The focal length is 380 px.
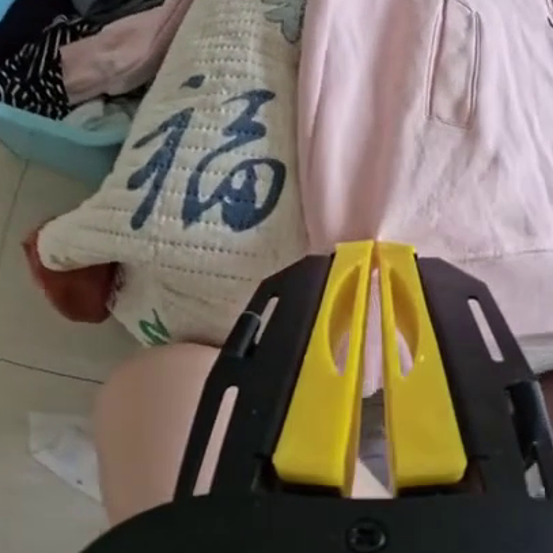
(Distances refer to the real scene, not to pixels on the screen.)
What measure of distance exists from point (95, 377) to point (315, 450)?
70.9 centimetres

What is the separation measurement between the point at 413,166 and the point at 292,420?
207mm

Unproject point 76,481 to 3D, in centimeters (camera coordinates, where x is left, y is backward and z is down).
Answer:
(38.8, -62.1, 37.6)

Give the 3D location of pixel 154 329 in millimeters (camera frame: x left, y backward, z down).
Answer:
(96, -295, 41)

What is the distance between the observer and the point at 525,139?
0.265 metres

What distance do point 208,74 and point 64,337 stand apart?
0.611 metres

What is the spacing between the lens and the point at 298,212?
0.219 m

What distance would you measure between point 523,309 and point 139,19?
64.5 cm

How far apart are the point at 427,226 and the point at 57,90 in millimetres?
602

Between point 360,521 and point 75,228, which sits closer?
point 360,521

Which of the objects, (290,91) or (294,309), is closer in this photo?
(294,309)

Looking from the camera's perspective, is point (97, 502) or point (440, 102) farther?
point (97, 502)

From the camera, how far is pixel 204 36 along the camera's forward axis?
25.4cm

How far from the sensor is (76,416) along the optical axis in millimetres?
647

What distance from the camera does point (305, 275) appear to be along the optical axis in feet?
0.354

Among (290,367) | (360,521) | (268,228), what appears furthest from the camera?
(268,228)

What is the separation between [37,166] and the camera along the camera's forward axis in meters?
0.668

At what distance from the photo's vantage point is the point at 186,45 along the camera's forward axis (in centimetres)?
26.0

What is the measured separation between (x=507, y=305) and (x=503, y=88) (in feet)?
0.635

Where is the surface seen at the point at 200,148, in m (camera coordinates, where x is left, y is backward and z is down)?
(0.048, -0.224, -0.075)

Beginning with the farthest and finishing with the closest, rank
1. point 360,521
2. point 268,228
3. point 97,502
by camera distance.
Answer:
point 97,502 > point 268,228 > point 360,521

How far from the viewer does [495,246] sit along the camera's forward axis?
0.777 feet

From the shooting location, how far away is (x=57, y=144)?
0.462 m
